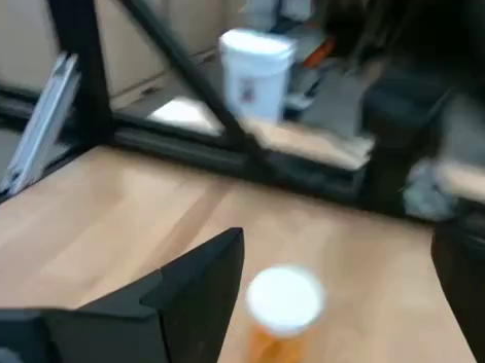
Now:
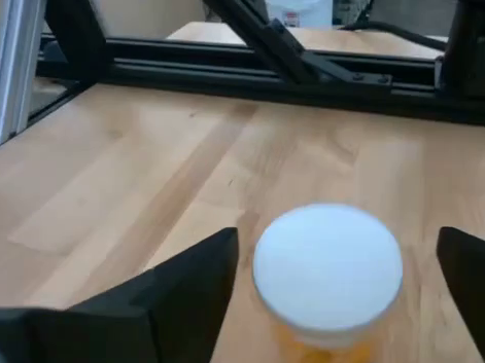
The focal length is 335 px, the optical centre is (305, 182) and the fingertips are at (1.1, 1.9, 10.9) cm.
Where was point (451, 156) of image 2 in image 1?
[364, 237]
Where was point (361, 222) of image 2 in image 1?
[307, 277]
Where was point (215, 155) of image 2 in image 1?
[200, 221]
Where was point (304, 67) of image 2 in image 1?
[268, 163]
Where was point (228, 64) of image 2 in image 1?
[209, 149]
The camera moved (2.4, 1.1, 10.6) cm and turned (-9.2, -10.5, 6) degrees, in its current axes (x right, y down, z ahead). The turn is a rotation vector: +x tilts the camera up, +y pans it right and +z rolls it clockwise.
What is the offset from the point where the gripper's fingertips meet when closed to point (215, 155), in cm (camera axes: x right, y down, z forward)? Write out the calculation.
Same point in image 1: (200, 221)
Lens distortion: small
With the camera's turn undone = (200, 221) rotated by (9.2, 10.5, -6) degrees = (267, 174)
Shift in x = 267 - 215 = 52 px
Pixels from centre = 267 - 305 = -38 px
Depth = (focal length * move right - pixels from centre * move ahead) / shift = (335 * 2.4 - (-38) * 10.6) / 52 = (804 - (-402.8)) / 52 = 1206.8 / 52 = 23.2 cm
Right of the camera = (x - centre x) * depth / focal length = (215 - 305) * 23.2 / 335 = -6.2 cm
Down from the camera = (y - centre y) * depth / focal length = (155 - 182) * 23.2 / 335 = -1.9 cm
From the fingertips = (right, down, depth) - fingertips = (-6.2, -1.9, 23.2) - (1.1, 1.9, 10.9) = (-7.3, -3.8, 12.3) cm
Is that point where the fingertips would close? no
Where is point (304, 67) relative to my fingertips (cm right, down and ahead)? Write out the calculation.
Same point in image 1: (268, 163)
Lens distortion: small
With the camera's turn undone = (268, 163) rotated by (9.2, 10.5, -6) degrees = (325, 109)
Shift in y = 109 - 67 = 42 px
Pixels from centre = 109 - 182 = -73 px
Depth = (focal length * move down - pixels from centre * move ahead) / shift = (335 * 1.1 - (-73) * 10.6) / 42 = (368.5 - (-773.8)) / 42 = 1142.3 / 42 = 27.2 cm
Right of the camera = (x - centre x) * depth / focal length = (304 - 305) * 27.2 / 335 = -0.1 cm
Down from the camera = (y - centre y) * depth / focal length = (67 - 182) * 27.2 / 335 = -9.3 cm
From the fingertips = (right, down, depth) - fingertips = (-0.1, -9.3, 27.2) - (1.1, 1.9, 10.9) = (-1.2, -11.2, 16.3) cm
Is that point where the fingertips would close? no
